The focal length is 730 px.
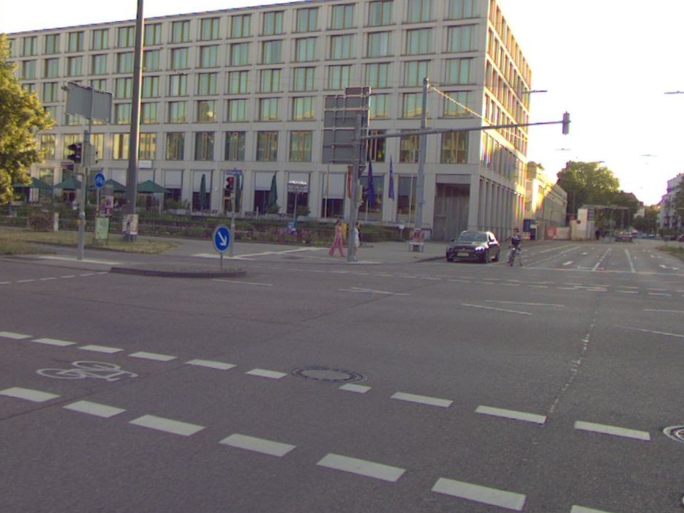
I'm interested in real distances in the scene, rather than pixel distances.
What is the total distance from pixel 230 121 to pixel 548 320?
67909 millimetres

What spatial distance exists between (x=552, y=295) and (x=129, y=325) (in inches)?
411

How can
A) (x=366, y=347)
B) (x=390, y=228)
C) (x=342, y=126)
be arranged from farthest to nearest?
(x=390, y=228)
(x=342, y=126)
(x=366, y=347)

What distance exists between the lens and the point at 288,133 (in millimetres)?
74770

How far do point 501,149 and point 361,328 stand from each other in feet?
237

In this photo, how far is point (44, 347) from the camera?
7436mm

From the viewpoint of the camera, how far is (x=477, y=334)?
10.2 m

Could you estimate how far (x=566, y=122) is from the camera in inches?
1170

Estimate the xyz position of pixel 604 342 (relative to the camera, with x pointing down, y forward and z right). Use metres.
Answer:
(1.10, 10.83, 3.47)

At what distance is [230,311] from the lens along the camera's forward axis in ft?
36.6

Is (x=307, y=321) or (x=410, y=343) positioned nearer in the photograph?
(x=410, y=343)

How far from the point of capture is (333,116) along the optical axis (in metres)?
32.2

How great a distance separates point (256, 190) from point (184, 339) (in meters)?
68.5

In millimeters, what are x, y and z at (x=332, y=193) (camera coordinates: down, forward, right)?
(-6030, 73339, -1070)

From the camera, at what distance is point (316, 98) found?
73.7 meters

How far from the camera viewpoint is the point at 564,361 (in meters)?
8.72

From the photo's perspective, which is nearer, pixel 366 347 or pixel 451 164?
pixel 366 347

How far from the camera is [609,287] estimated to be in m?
19.8

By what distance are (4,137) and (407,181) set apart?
46188mm

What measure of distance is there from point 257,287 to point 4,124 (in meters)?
21.3

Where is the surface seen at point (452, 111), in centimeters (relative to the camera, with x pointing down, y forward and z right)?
(-1293, 7002, 985)

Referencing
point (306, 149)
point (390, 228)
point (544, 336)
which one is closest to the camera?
point (544, 336)

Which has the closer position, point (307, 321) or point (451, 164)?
point (307, 321)
